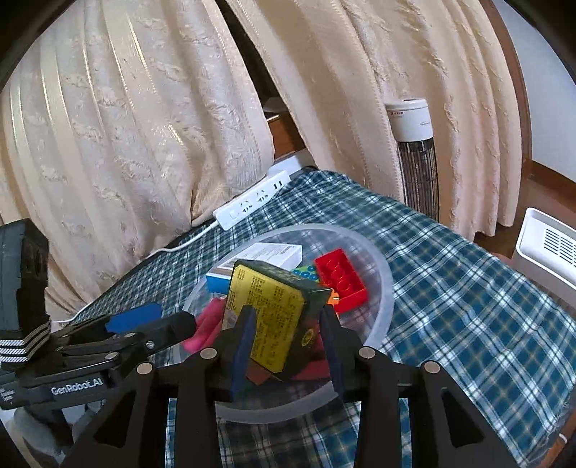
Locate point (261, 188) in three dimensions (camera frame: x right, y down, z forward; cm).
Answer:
(-6.1, -13.9, 45.9)

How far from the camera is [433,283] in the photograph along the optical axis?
0.171 metres

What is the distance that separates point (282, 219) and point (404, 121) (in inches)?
14.37

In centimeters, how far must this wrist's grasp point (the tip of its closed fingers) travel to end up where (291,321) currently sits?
0.4

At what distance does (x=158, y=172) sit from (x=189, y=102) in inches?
7.13

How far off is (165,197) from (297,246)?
1.142 feet

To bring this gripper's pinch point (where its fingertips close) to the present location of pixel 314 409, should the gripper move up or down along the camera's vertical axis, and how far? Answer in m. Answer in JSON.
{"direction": "down", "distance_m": 0.058}

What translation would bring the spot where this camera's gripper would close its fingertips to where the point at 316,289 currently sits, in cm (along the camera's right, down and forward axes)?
(1.5, -1.5, 0.1)

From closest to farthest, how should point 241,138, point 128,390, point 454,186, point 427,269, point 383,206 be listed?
point 128,390 → point 427,269 → point 383,206 → point 241,138 → point 454,186

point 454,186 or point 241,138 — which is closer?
point 241,138

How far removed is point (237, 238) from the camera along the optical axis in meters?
0.400

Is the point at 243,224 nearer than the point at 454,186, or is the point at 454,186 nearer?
the point at 243,224

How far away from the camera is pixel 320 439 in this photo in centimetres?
11.3

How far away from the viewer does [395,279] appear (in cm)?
19.5

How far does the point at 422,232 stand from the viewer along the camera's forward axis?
8.72 inches

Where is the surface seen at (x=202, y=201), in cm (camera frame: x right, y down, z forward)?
(-21.1, -12.7, 50.2)

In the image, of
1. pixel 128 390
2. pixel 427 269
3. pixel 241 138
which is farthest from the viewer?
pixel 241 138

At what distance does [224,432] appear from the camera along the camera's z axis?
0.136 meters

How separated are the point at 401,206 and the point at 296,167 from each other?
14.46 inches

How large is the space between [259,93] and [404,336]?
2.130 ft

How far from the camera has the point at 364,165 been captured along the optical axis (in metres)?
0.487

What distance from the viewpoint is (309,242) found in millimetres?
294

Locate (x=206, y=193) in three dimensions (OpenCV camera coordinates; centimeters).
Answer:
(-20.4, -14.5, 50.2)

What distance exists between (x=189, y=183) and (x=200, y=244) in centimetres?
14.8

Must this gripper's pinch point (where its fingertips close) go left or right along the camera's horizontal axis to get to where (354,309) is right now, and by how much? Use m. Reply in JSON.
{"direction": "right", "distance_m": 0.058}

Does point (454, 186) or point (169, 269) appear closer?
point (169, 269)

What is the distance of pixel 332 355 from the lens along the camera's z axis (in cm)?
8.4
